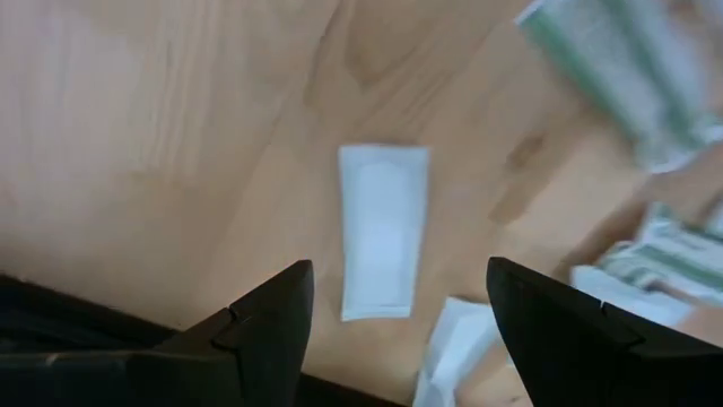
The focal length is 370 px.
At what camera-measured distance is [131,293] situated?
16.4 centimetres

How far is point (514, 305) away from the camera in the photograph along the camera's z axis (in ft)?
0.29

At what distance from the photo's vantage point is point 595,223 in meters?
0.16

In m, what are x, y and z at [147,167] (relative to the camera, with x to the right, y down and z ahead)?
(-0.081, -0.015, 0.135)

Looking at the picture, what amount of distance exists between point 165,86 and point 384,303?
0.13m

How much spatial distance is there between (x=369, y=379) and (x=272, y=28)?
0.18 m

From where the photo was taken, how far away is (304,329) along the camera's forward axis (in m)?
0.09

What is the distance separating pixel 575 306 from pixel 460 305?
109mm

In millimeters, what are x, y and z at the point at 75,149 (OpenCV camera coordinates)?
(-104, -21, 130)

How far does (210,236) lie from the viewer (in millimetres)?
151

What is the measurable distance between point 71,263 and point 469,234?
0.560ft

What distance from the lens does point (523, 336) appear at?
0.09 meters

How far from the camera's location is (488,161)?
141 millimetres

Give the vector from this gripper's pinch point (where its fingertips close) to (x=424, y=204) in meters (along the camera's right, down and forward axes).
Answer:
(0.014, -0.020, 0.039)

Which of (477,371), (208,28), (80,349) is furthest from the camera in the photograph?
(477,371)

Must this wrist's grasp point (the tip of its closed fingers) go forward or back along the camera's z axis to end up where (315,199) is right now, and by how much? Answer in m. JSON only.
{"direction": "forward", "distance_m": 0.036}

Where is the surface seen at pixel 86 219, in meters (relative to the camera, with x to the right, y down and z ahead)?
(-0.111, 0.005, 0.145)

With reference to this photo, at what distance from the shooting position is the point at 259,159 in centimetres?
13.6

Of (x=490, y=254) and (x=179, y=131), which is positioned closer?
(x=179, y=131)

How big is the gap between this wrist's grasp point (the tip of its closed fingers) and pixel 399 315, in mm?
78

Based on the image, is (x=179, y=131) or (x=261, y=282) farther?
(x=261, y=282)

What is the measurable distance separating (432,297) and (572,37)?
119mm

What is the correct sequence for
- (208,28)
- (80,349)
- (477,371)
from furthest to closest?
(477,371) > (80,349) > (208,28)

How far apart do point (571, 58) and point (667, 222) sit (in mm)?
90

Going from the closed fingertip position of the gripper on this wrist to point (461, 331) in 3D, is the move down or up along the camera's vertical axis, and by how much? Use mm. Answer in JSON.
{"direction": "down", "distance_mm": 43}

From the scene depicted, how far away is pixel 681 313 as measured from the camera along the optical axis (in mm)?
187

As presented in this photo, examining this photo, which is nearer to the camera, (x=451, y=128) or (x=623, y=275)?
(x=451, y=128)
